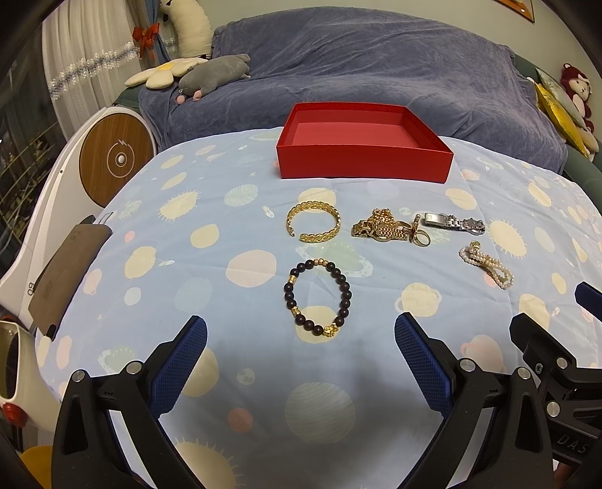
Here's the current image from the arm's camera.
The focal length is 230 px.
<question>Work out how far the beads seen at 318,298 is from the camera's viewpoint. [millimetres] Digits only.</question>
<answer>190</answer>
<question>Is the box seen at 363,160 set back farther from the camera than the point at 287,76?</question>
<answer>no</answer>
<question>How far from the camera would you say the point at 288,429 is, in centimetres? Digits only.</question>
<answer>12.5</answer>
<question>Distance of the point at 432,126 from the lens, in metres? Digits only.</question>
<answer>0.705</answer>
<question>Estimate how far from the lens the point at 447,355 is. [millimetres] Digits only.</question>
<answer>71</answer>
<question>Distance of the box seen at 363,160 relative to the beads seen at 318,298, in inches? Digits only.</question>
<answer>7.4</answer>
